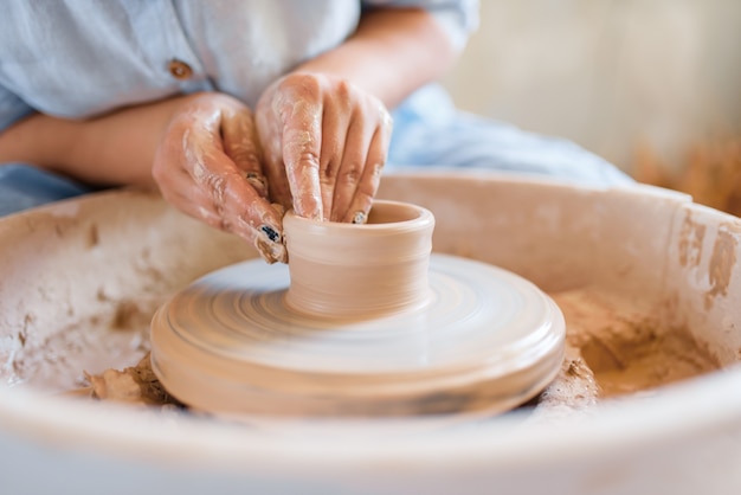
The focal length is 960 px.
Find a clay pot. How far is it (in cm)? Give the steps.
Position in the image: (360, 262)
Edge pixels: (290, 276), (431, 248)
Apparent size = sqrt((431 - 290)**2 + (276 - 248)**2) = 144 px
Real size ~ 9.2 cm
Distance from the camera = focal length * real size / apparent size = 960 * 9.2 / 144 = 61.3 cm
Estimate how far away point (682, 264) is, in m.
0.74
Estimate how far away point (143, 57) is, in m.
0.78
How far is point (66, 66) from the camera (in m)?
0.77
